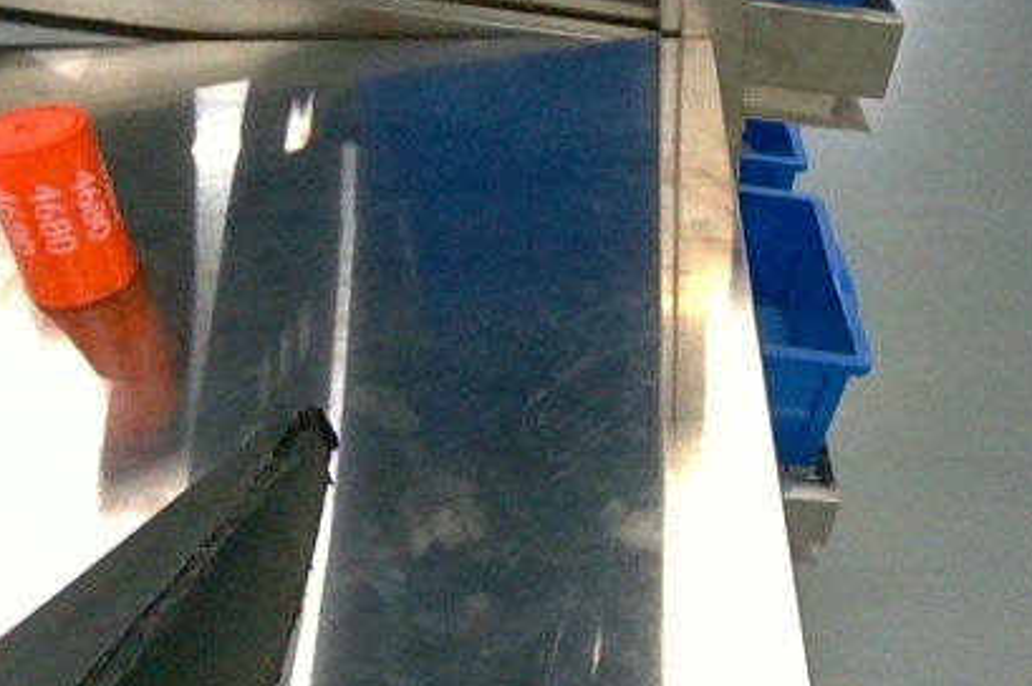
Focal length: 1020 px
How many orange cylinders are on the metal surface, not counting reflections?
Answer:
There is one orange cylinder.
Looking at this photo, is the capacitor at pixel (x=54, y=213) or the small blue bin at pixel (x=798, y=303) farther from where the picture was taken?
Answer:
the small blue bin
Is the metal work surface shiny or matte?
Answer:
Shiny and reflective
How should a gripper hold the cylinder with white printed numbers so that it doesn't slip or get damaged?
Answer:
Grip it gently but firmly around its curved sides, without squeezing too hard.
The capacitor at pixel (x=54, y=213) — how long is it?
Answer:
approximately 3.7 in
